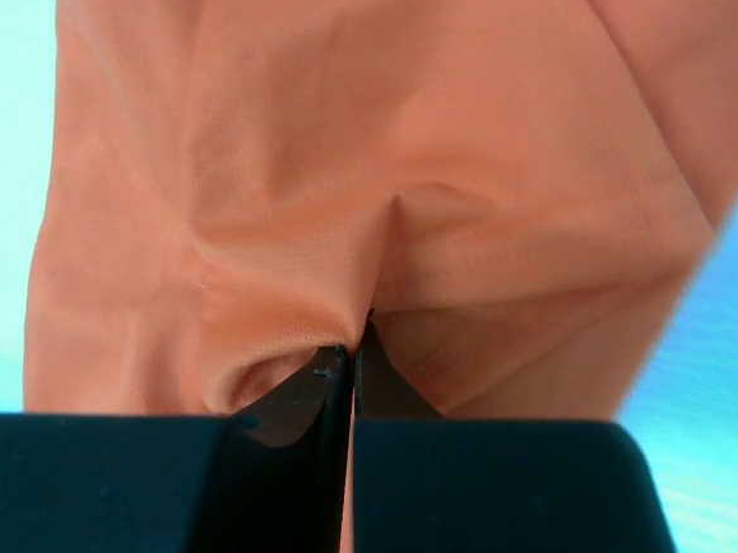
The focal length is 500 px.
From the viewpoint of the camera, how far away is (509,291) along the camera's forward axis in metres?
0.128

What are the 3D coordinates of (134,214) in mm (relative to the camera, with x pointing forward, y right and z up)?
(167, -78, 21)

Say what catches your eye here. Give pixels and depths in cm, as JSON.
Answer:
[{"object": "orange cloth", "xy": [377, 221], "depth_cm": 13.1}]

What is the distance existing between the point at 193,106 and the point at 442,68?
7.0 cm

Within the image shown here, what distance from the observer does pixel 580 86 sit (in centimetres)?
11.7

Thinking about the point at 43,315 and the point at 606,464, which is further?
the point at 43,315

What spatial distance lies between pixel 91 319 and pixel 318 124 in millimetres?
112

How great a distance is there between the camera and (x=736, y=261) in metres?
0.118

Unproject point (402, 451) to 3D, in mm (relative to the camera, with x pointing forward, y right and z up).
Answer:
(33, 2, -11)

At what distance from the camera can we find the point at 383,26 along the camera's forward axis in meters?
0.125

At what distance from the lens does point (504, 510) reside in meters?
0.030

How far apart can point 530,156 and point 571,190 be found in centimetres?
1.3

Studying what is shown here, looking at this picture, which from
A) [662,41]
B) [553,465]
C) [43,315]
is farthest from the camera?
[43,315]

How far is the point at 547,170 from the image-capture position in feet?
0.397

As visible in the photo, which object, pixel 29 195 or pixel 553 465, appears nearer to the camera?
pixel 553 465

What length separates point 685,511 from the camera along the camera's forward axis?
0.132 m

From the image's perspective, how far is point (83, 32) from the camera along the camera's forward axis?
0.152 meters
